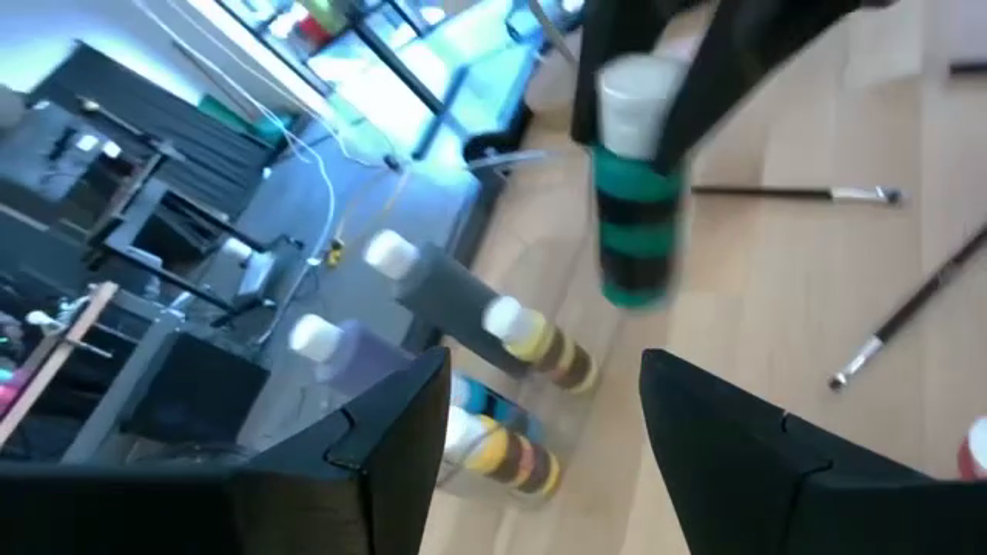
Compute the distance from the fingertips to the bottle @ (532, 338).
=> about 0.216 m
